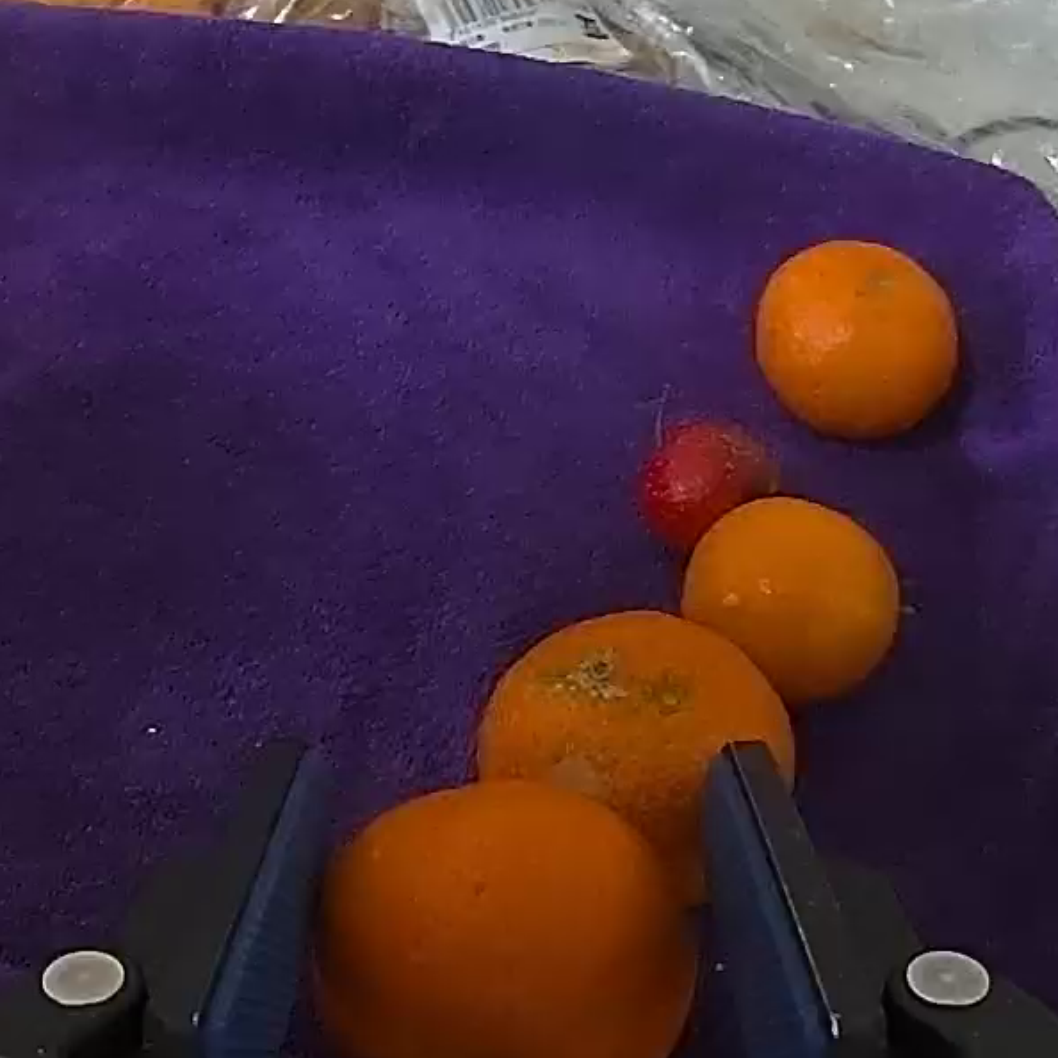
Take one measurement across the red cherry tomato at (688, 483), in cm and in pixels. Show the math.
Actual size ≈ 2.2 cm
Endpoints: (643, 518), (751, 436)
Size in pixels = √((751 − 643)² + (518 − 436)²) = 136 px
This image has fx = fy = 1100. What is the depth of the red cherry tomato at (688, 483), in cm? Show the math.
Depth = focal length × actual size ÷ size in pixels = 1100 × 2.2 ÷ 136 = 17.8 cm
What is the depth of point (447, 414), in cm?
19.9
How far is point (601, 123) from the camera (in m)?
0.223
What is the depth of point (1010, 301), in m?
0.205
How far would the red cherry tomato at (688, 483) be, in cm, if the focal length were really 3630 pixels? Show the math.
Depth = focal length × actual size ÷ size in pixels = 3630 × 2.2 ÷ 136 = 58.7 cm
